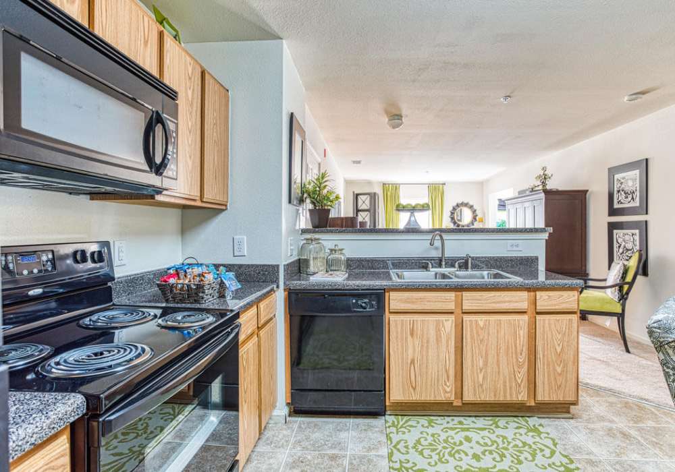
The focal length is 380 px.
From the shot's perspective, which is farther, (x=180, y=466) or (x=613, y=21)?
(x=613, y=21)

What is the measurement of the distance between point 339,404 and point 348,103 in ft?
8.37

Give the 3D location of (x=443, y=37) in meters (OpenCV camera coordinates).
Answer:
(0.64, -1.20, 2.27)

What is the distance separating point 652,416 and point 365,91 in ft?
9.88

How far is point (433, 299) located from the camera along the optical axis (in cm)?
227

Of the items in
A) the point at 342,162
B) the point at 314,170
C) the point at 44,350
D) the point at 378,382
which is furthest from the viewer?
the point at 342,162

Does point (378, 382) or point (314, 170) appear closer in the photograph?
point (378, 382)

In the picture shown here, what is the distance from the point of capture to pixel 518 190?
700 centimetres

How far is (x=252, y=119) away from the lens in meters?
2.30

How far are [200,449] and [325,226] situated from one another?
189cm

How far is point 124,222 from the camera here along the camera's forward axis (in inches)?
70.6

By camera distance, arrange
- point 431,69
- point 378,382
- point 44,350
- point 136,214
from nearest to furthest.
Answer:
1. point 44,350
2. point 136,214
3. point 378,382
4. point 431,69

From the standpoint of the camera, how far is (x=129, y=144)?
1224mm

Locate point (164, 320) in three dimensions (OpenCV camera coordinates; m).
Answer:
(-0.64, 0.31, 1.39)

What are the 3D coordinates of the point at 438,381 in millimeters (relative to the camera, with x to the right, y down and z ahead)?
(610, 880, 2279)

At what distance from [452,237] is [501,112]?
1.68 meters

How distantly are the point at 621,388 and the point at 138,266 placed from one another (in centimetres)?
331

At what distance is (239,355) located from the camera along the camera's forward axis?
165 centimetres

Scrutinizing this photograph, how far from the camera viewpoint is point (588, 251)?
4785 millimetres

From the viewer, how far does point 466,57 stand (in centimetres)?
254

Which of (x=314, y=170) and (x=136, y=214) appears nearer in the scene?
(x=136, y=214)

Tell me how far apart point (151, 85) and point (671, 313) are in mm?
1745

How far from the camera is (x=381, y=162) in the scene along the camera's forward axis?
6586 mm
